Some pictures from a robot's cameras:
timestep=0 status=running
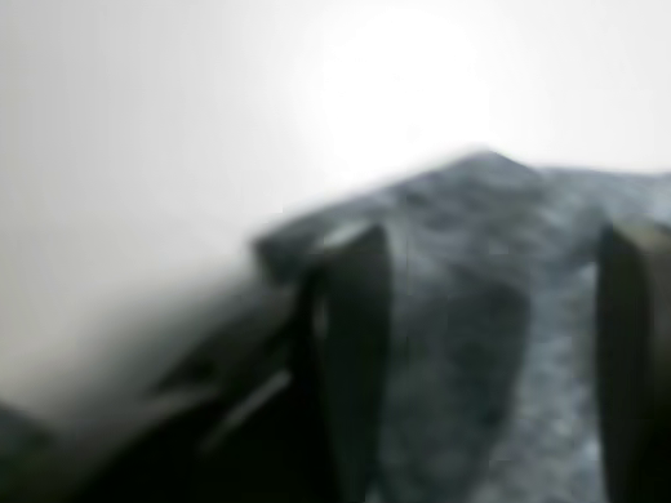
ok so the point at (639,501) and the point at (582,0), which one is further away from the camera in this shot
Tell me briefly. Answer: Probably the point at (582,0).
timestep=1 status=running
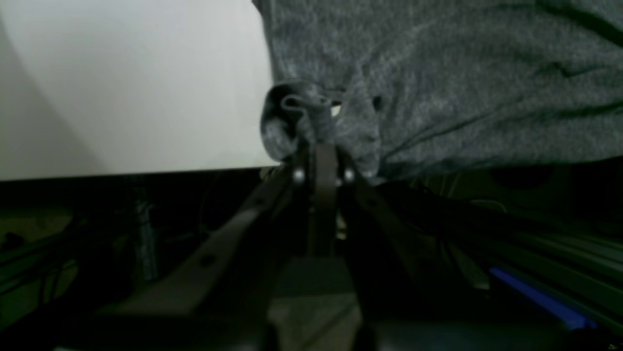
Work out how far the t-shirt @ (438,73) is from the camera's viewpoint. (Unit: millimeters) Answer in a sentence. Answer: That's 175 millimetres.
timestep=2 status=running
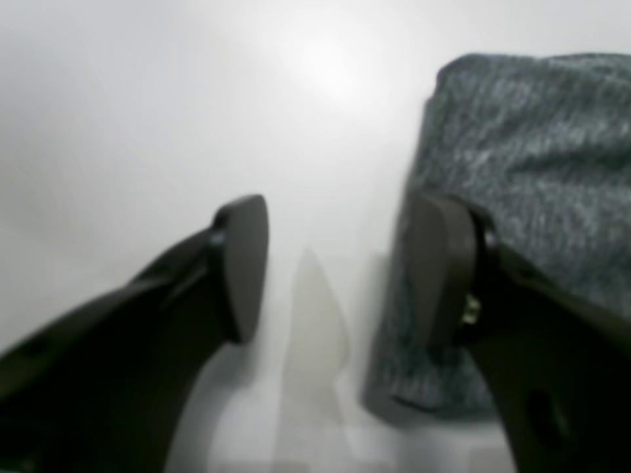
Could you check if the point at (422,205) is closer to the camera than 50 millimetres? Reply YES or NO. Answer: NO
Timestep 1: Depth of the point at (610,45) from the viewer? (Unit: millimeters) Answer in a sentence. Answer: The point at (610,45) sits about 179 millimetres away.
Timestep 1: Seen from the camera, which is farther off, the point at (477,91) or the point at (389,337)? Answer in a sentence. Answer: My answer is the point at (477,91).
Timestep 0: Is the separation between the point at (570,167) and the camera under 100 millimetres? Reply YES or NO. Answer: NO
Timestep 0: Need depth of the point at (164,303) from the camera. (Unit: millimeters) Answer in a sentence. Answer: It's about 115 millimetres away.
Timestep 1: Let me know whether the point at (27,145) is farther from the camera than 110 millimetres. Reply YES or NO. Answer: YES
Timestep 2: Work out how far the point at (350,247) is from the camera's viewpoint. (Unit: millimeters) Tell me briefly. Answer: Approximately 141 millimetres.
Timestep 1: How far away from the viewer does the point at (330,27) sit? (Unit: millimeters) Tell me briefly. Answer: 171 millimetres.
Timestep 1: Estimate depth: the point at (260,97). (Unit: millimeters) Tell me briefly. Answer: Maybe 174 millimetres.
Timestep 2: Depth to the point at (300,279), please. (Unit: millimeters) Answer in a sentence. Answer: That's 140 millimetres.
